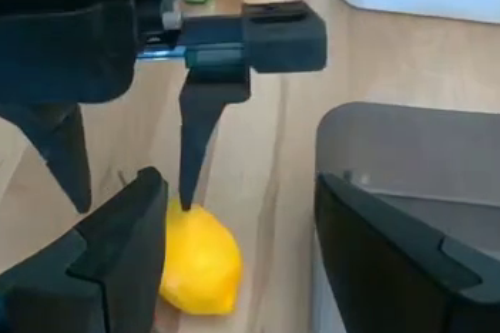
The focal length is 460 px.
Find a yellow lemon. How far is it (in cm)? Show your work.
Pixel: (202, 266)
Edges: (198, 314), (206, 210)
Size in the image = sqrt((206 - 198)^2 + (314 - 210)^2) = 104 px
Real size: about 5.3 cm
Depth = focal length * real size / size in the image = 460 * 5.3 / 104 = 23.4 cm
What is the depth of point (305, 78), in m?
0.366
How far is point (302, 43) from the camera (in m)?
0.174
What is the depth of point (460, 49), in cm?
37.2
